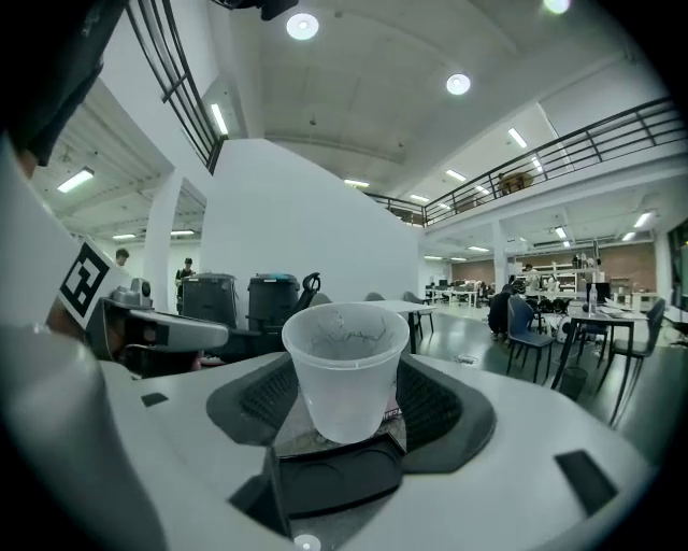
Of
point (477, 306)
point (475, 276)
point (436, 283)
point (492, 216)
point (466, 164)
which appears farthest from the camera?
point (436, 283)

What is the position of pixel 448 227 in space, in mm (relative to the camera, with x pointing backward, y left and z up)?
(-3991, -2887, 1318)

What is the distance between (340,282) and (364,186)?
6.254 m

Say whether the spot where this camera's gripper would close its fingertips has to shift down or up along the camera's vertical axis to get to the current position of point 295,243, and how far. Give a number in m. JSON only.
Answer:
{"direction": "up", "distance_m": 0.527}

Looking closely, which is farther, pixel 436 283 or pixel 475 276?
pixel 436 283

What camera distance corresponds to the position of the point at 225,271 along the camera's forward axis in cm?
207.4

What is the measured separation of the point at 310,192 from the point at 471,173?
656.3 cm

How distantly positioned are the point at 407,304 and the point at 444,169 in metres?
6.284

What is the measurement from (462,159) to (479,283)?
16.019 ft

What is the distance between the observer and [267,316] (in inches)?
63.23

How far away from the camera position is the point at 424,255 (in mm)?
6720

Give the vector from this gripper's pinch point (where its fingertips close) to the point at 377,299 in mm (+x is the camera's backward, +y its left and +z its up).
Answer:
(-2666, -578, -376)

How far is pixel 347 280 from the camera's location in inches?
103.29

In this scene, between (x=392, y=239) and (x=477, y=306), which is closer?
(x=392, y=239)

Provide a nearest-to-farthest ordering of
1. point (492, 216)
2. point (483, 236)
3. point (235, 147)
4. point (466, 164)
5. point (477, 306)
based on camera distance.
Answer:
point (235, 147) → point (492, 216) → point (483, 236) → point (466, 164) → point (477, 306)

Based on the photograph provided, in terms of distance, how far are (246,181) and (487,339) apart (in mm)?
4769

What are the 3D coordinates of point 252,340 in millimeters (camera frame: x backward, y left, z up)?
(-951, 614, -435)

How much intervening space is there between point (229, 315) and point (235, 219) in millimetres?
1456

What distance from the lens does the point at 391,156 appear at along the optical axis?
5.430 m

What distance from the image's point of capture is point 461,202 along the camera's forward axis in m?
4.003

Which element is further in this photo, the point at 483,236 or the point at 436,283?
the point at 436,283

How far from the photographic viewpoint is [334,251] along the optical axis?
257.6cm

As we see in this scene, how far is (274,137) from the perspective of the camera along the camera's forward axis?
4351 millimetres

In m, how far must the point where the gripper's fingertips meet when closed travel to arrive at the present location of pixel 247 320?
2.518

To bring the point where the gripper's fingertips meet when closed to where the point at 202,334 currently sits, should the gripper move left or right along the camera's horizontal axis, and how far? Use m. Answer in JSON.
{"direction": "left", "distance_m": 0.135}

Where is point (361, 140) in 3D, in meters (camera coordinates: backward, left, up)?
(-4.782, -0.593, 4.756)

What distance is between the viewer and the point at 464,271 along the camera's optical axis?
6.637 meters
